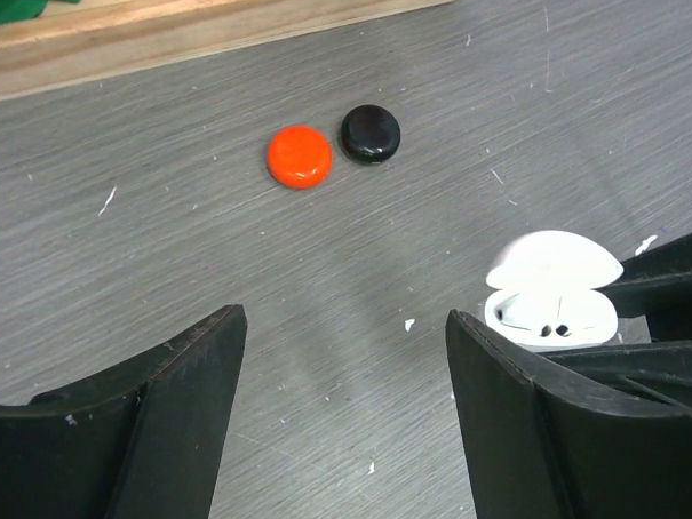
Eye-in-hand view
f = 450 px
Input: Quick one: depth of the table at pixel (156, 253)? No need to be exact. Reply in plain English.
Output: From where the picture was taken, the table at pixel (156, 253) is about 32 cm away.
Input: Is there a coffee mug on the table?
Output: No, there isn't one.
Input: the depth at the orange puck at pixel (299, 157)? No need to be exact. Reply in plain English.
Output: From where the picture was taken, the orange puck at pixel (299, 157) is about 34 cm away.
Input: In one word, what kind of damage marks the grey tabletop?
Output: Scratches
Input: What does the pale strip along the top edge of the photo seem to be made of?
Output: Wood
